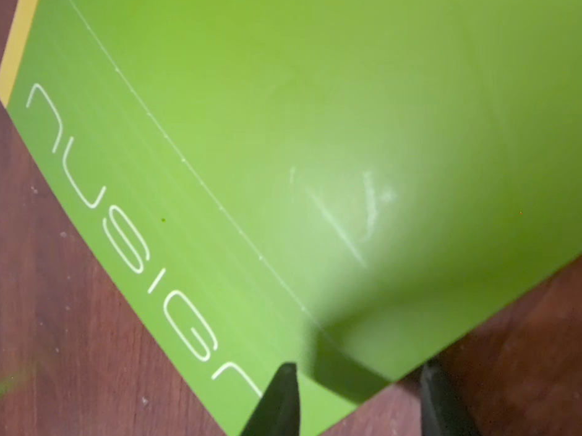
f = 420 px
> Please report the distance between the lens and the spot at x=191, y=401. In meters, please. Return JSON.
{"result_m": 0.156}
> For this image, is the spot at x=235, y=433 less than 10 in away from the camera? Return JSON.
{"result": true}
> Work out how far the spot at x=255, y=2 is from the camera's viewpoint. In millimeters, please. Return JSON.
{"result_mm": 90}
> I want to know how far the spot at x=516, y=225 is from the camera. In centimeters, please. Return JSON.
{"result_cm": 7.2}
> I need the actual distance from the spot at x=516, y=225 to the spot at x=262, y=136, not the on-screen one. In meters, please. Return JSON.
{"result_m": 0.059}
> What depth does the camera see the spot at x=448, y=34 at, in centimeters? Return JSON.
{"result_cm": 6.8}
